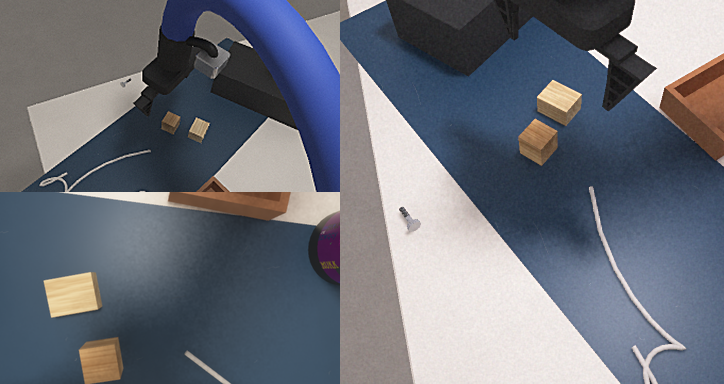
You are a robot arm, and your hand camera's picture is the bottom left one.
Input: camera to the point at column 336, row 383 distance pls
A: 0.558 m B: 0.290 m
Output: B
Input: What distance separates the point at column 193, row 298 from the camera?
A: 0.277 m B: 0.071 m C: 0.548 m D: 0.140 m
Output: A
Input: Which is closer to the camera if you compare the point at column 229, row 200 and the point at column 229, row 247?
A: the point at column 229, row 200 B: the point at column 229, row 247
Output: A
Input: I want to know how far the point at column 229, row 200 is from the block near column 101, row 360.
A: 1.465 m B: 0.342 m C: 0.708 m D: 0.165 m
Output: D
